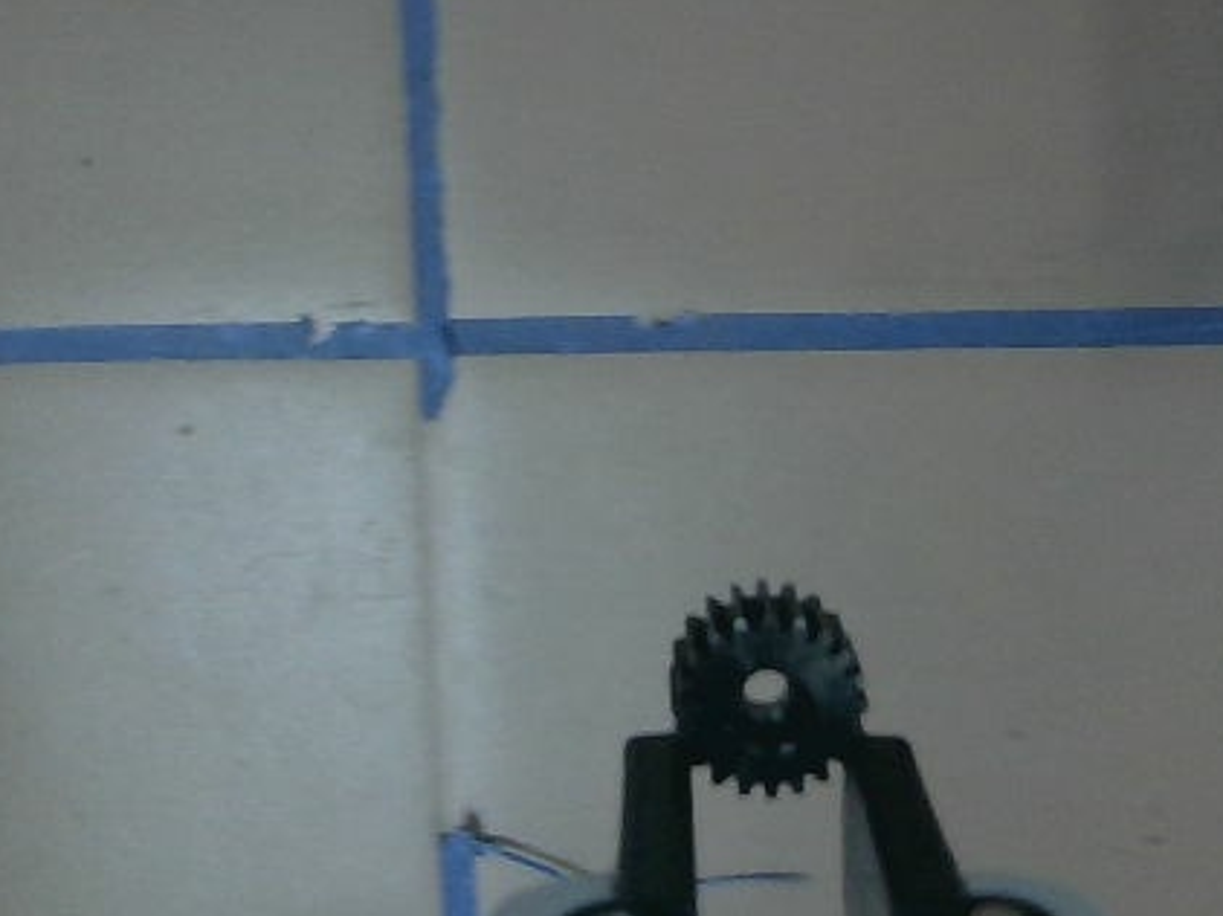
**Question:** Not the length, the width: how wide is the small black bearing gear @ column 766, row 671? Answer in centimeters.
**Answer:** ~2.1 cm

**Question:** Give the depth of the small black bearing gear @ column 766, row 671 relative to the camera. Answer in centimeters.
**Answer:** ~15.3 cm

